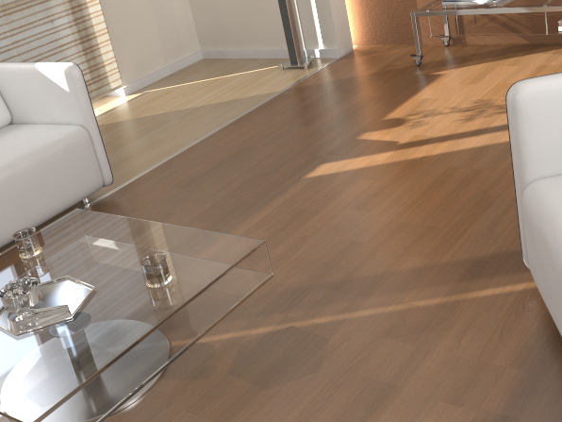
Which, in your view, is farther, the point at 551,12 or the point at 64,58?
the point at 64,58

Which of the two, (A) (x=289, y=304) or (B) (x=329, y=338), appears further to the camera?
(A) (x=289, y=304)

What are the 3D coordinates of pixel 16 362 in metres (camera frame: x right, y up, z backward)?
(-0.69, -0.39, -2.20)

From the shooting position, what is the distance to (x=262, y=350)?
2.56m

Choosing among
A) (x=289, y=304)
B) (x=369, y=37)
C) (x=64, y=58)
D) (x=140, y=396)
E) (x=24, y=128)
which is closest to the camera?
(x=140, y=396)

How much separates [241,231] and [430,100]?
149cm

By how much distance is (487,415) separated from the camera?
2.11 metres

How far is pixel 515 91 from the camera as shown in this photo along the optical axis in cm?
229

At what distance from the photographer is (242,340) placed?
8.64 feet

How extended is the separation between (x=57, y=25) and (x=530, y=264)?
3.63 m

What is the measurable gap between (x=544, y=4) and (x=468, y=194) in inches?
61.6

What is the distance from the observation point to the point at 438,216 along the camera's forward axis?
3.12 m

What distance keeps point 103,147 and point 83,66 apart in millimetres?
1619

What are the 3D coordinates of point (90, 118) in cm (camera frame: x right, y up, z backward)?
(-87, 42, -378)

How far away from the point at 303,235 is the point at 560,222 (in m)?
1.25

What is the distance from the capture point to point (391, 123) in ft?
13.5

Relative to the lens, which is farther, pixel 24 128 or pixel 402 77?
pixel 402 77

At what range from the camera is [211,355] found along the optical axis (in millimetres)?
2593

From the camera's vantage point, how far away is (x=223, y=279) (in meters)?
2.42

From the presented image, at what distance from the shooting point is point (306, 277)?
291cm

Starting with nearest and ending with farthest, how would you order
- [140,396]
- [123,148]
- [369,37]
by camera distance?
[140,396]
[123,148]
[369,37]

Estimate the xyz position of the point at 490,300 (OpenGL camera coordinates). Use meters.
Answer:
(0.64, -0.27, -2.56)

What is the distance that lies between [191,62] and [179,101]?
3.03ft
